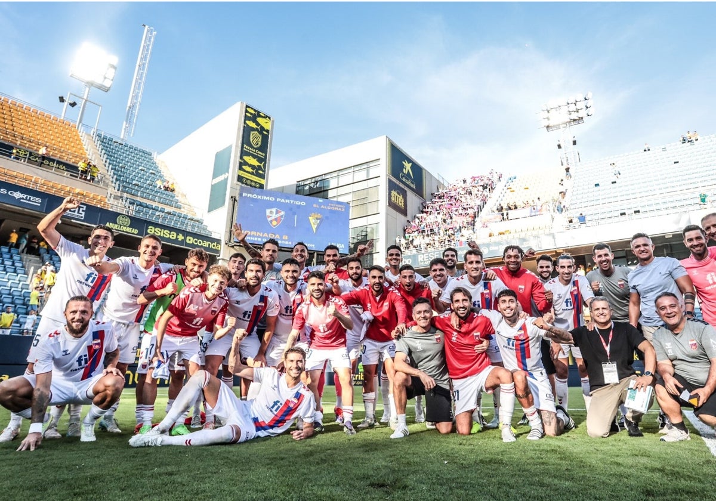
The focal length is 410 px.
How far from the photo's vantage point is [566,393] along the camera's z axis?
5672mm

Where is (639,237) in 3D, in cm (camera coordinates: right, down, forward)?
(390, -18, 566)

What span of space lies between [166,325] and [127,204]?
59.6 ft

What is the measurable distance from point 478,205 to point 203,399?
2948cm

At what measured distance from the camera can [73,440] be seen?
4.48 metres

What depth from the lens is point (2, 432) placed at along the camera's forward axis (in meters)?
4.69

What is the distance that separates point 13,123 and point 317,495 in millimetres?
26552

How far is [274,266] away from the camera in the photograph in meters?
7.58

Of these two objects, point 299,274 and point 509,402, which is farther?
point 299,274

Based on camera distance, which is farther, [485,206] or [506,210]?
[485,206]

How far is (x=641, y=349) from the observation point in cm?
461

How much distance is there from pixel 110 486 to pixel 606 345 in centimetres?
505

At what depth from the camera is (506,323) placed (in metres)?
4.96

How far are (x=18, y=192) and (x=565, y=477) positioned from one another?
62.8 feet

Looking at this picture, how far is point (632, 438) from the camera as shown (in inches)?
171

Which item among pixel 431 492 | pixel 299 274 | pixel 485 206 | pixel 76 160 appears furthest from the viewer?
pixel 485 206

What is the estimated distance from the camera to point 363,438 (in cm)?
466

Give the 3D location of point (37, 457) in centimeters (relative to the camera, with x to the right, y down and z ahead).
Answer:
(-285, 184, 363)

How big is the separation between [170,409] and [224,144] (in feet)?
81.2

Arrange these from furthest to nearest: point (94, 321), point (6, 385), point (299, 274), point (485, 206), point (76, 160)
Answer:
point (485, 206), point (76, 160), point (299, 274), point (94, 321), point (6, 385)

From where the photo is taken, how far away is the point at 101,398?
4418 millimetres

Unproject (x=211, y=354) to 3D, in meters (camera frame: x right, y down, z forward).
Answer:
(-2.01, 1.43, 5.61)
